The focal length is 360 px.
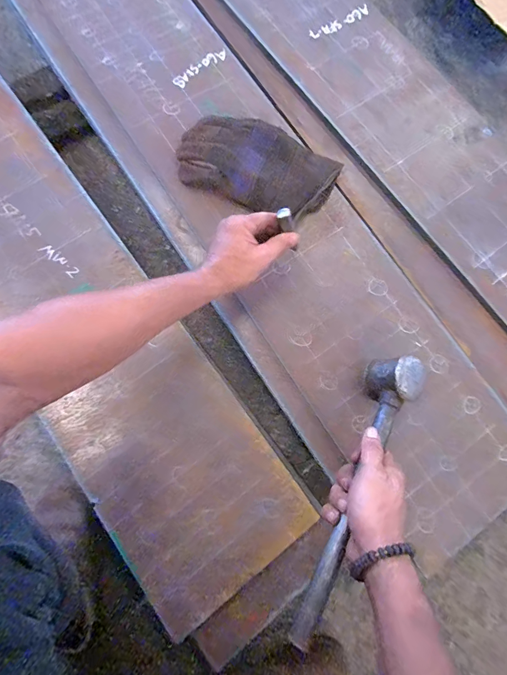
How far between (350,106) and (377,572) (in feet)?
2.078

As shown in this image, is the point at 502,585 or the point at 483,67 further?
the point at 483,67

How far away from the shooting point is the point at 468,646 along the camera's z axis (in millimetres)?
548

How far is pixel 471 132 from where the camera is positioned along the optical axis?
545 millimetres

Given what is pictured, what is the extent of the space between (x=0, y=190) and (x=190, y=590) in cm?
63.1

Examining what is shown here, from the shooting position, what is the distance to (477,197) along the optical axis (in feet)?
1.687

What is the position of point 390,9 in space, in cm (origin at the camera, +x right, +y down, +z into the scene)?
(30.8, -73.7, 72.6)

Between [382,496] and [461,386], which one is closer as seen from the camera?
[382,496]

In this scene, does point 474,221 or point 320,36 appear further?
point 320,36

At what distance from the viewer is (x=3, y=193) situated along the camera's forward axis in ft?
1.858

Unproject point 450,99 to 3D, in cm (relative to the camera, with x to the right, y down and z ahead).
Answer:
(32.9, -39.9, 54.5)

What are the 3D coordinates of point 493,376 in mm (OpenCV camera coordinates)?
(329, 52, 468)

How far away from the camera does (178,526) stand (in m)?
0.474

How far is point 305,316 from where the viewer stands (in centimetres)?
49.6

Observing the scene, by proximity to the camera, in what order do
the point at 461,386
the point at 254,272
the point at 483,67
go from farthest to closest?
the point at 483,67 → the point at 461,386 → the point at 254,272

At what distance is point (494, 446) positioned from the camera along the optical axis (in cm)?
45.9

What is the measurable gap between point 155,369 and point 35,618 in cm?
27.1

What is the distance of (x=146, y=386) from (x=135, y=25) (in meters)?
0.593

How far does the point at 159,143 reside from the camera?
1.800ft

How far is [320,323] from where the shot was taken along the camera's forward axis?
1.607 feet

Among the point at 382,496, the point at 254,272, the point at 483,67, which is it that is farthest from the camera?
the point at 483,67

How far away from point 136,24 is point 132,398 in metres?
0.611

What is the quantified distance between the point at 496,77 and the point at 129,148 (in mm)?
794
